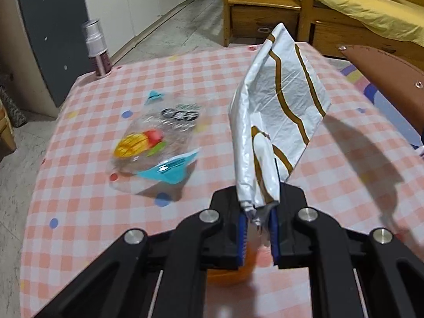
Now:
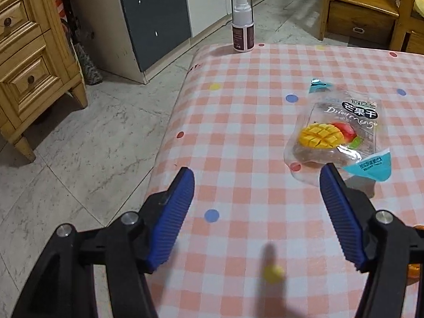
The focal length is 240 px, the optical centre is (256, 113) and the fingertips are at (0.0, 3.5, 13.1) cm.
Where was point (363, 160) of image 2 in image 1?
[162, 163]
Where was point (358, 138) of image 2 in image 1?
[163, 142]
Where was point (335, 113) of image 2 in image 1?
[150, 122]
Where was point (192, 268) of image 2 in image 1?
[42, 265]
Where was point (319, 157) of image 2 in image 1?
[126, 166]
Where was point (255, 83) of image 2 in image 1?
[103, 105]
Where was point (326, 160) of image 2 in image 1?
[131, 168]
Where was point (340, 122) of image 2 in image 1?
[152, 129]
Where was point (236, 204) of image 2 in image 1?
[69, 213]
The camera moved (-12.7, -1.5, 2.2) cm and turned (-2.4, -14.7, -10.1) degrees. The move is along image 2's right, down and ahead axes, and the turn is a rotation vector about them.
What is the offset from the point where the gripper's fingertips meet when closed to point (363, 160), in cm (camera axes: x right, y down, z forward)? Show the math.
Same point in image 1: (162, 163)
Lens distortion: too large to triangulate
Depth by eye ≈ 18.8 cm
Right of the camera ≈ 9.1 cm
Down from the camera ≈ 4.0 cm
From the fingertips = (right, down, depth) - fingertips = (9.1, 4.0, 18.8) - (0.0, 3.5, 13.1) = (9.1, 0.5, 5.7) cm
Would the fingertips close on that exact spot? no
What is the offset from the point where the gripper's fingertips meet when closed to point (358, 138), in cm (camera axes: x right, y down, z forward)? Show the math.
Same point in image 1: (163, 142)
Lens distortion: too large to triangulate
Depth by eye ≈ 20.5 cm
Right of the camera ≈ 9.3 cm
Down from the camera ≈ 2.3 cm
From the fingertips = (right, down, depth) - fingertips = (9.3, 2.3, 20.5) - (0.0, 3.5, 13.1) = (9.3, -1.2, 7.4) cm
Would the fingertips close on that exact spot? no
